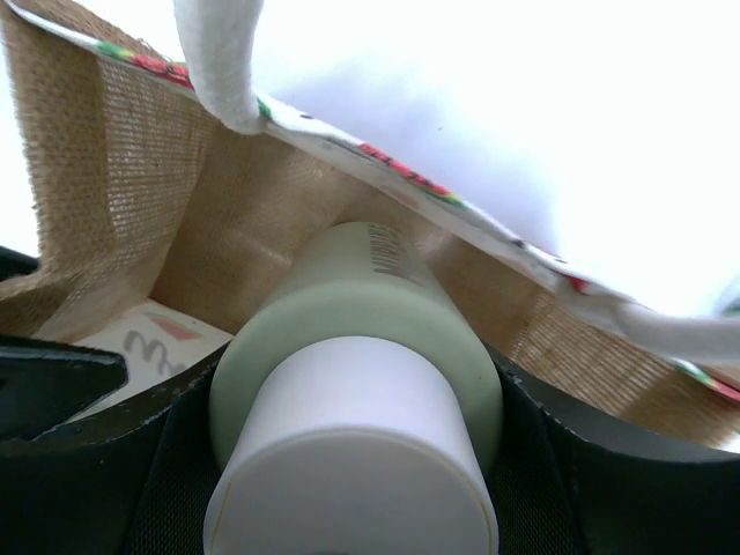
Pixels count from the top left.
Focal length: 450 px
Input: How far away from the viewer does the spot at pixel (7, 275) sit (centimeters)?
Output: Approximately 15.1 cm.
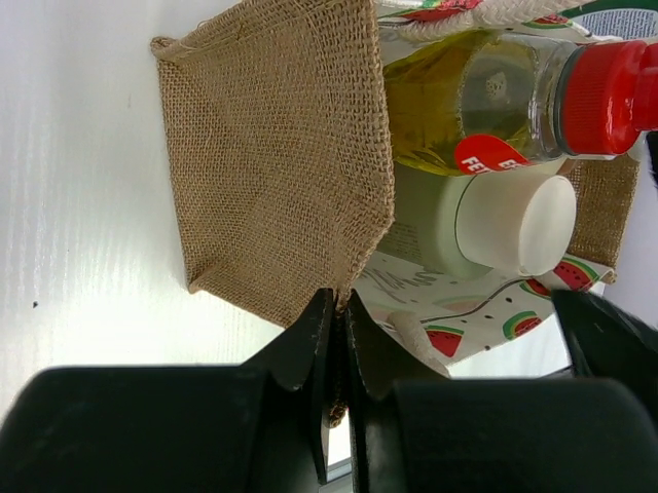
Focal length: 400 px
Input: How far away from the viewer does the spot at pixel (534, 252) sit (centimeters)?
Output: Approximately 17.6 cm.
